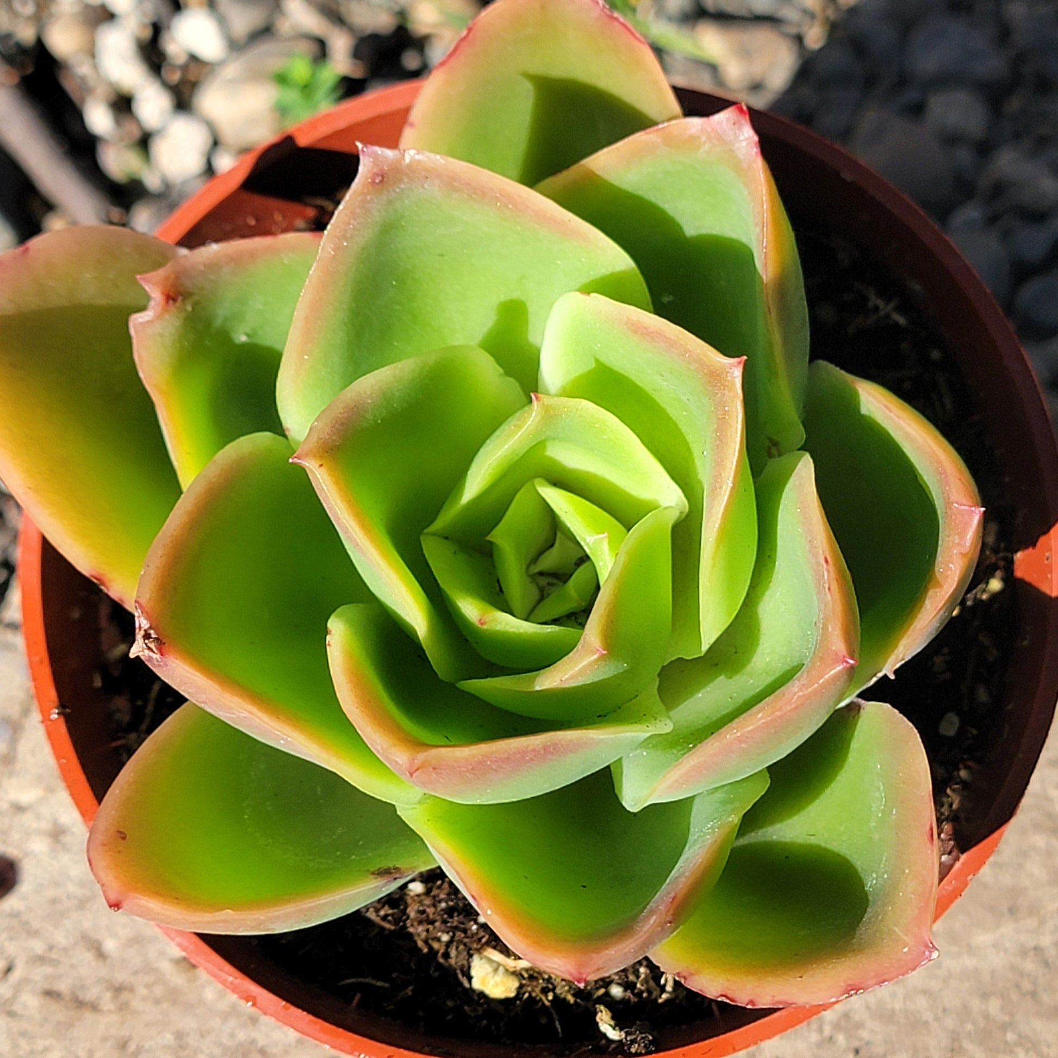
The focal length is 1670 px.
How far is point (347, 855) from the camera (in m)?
0.17
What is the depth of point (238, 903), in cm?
15.6
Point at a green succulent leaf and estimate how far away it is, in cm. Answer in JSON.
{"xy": [436, 277], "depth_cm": 16.9}
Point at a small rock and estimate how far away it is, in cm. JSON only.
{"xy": [248, 92], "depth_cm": 29.0}
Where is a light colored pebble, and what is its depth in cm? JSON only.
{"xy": [181, 148], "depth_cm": 30.0}
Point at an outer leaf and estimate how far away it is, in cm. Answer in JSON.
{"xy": [585, 867], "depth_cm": 16.1}
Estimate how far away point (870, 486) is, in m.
0.17
